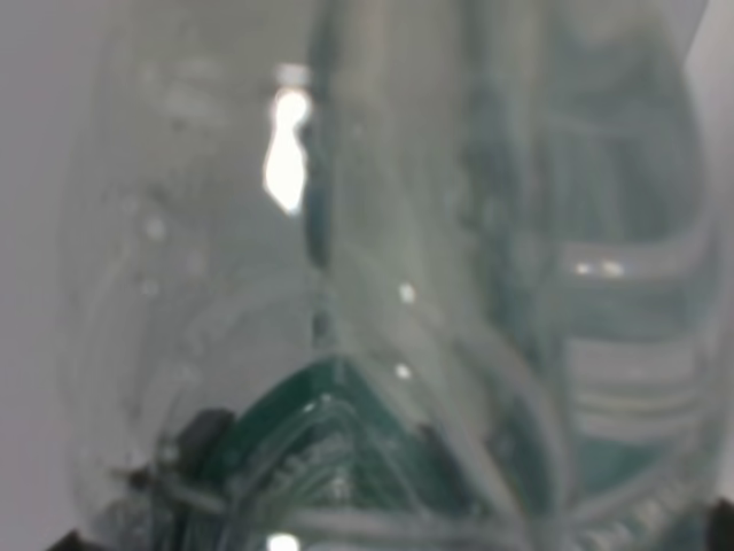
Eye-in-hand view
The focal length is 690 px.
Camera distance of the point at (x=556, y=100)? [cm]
30.8
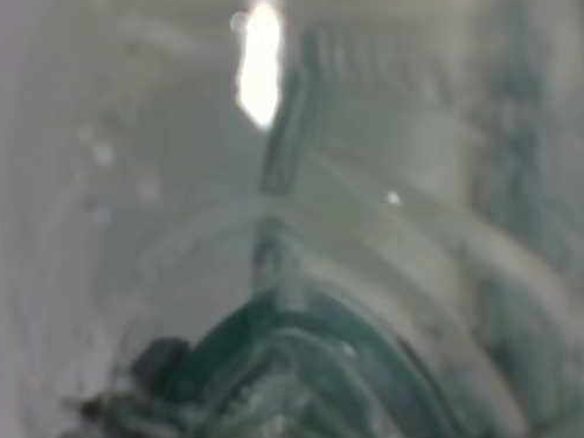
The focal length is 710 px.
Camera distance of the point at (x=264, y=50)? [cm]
30.2
